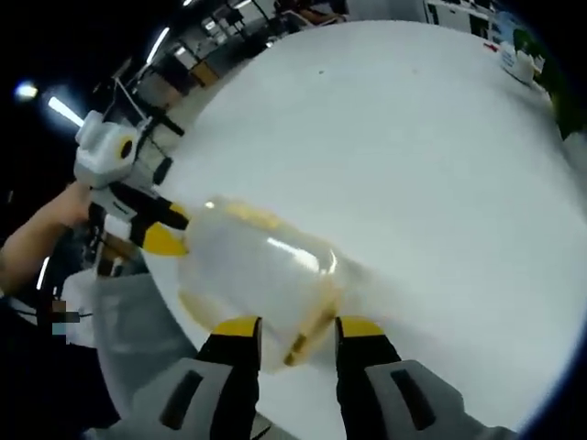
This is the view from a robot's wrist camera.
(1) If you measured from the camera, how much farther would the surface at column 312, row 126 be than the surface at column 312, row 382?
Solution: 12.2cm.
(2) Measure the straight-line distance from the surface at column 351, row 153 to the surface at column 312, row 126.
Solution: 9.3cm.
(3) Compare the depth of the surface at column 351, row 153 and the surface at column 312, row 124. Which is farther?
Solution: The surface at column 312, row 124.
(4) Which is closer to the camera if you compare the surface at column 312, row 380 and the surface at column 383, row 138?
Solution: The surface at column 312, row 380.
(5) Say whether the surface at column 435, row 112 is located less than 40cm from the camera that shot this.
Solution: Yes.
